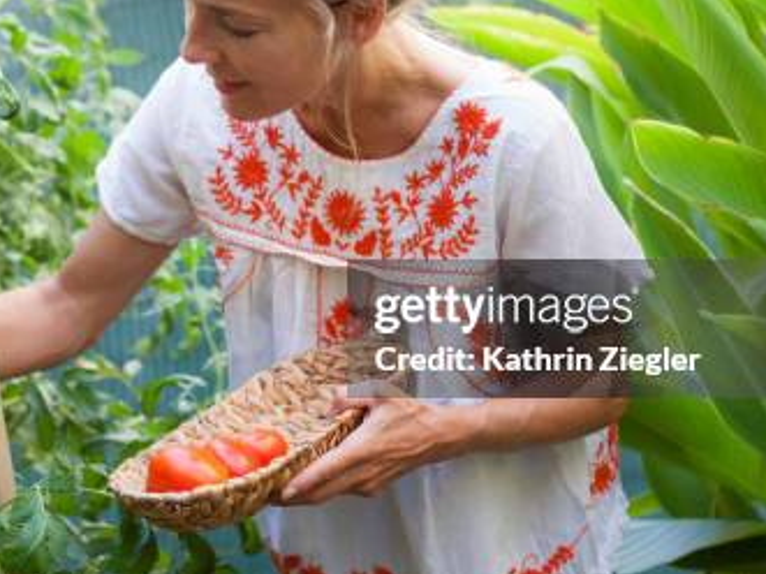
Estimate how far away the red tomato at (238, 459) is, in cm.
156.8
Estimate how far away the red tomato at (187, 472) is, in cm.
153.4
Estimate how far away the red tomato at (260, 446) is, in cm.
160.0
